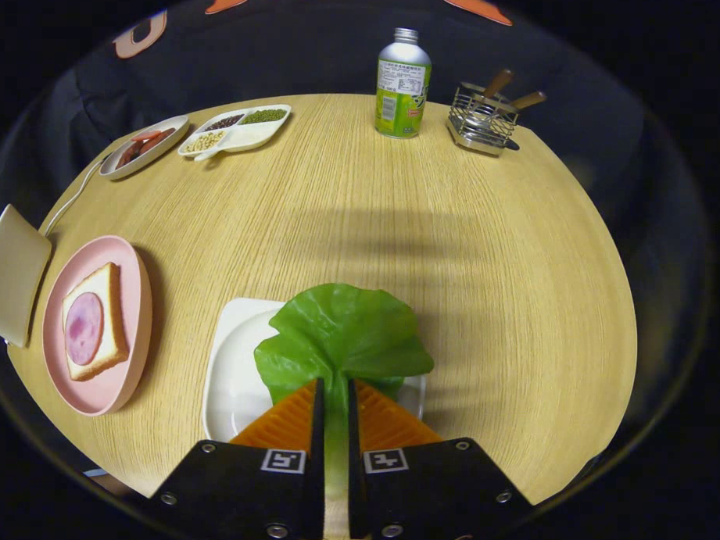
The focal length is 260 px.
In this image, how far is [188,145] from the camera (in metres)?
0.282

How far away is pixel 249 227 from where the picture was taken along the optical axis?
0.217 m

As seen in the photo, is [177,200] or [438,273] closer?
[438,273]

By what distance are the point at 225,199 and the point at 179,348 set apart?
17.6cm

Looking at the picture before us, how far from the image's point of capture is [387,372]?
14.0 cm

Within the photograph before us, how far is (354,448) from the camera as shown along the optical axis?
73mm

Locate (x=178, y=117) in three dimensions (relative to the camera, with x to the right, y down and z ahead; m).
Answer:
(-0.364, -0.377, 0.337)

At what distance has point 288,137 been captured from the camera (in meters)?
0.297

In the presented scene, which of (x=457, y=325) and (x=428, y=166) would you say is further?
(x=428, y=166)

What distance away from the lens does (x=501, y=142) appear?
0.877 feet

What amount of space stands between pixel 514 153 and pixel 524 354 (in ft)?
1.116

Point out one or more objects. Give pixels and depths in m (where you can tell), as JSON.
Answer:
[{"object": "pink plate", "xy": [130, 286], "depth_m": 0.165}, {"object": "green-labelled bottle", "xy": [402, 87]}, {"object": "beige toaster", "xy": [11, 274]}, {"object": "green lettuce leaf", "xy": [342, 333], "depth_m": 0.149}, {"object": "wire cutlery holder", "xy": [482, 118]}, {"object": "white square tray", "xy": [232, 380], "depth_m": 0.145}]

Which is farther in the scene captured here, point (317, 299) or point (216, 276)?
point (216, 276)

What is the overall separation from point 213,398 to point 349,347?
104mm

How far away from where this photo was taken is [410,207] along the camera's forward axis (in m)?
0.234

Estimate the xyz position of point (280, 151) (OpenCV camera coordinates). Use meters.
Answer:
(-0.096, -0.173, 0.279)

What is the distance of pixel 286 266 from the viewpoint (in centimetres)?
19.8

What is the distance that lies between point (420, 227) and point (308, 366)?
0.160 m
